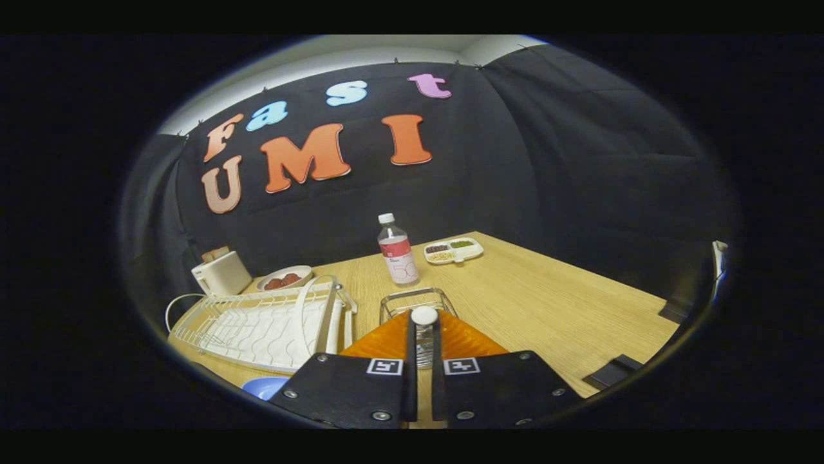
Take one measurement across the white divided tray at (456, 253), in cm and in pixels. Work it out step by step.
Actual span ≈ 16.2 cm
Edges: (425, 256), (481, 245)
Span in pixels = √((481 - 425)² + (256 - 245)²) = 57 px
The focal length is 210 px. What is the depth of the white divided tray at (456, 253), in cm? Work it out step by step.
Depth = focal length × actual span / span in pixels = 210 × 16.2 / 57 = 59.7 cm
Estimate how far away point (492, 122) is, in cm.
71.4
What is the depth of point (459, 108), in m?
0.696
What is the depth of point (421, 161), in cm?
72.6
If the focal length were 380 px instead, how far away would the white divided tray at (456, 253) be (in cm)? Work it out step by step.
Depth = focal length × actual span / span in pixels = 380 × 16.2 / 57 = 108.0 cm
